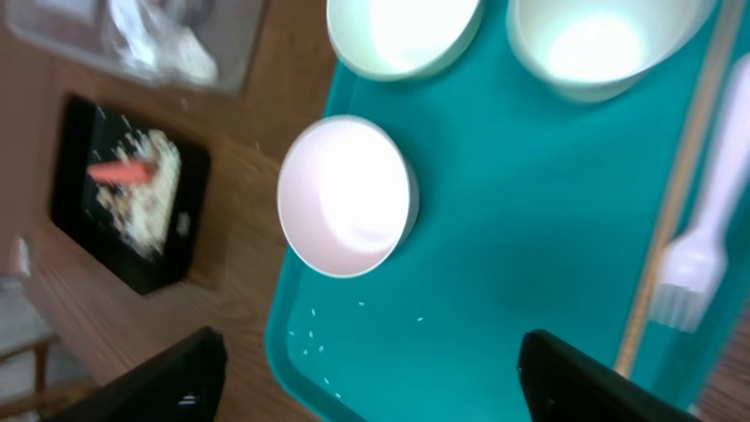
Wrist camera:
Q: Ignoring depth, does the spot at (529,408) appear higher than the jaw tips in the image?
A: Nope.
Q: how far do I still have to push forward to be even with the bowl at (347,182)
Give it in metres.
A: 0.233 metres.
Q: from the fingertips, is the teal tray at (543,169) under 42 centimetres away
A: Yep.
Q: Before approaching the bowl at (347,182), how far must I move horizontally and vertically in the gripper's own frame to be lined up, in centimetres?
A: Left 2.2 centimetres, then down 4.2 centimetres.
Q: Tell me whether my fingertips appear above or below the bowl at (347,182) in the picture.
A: Below.
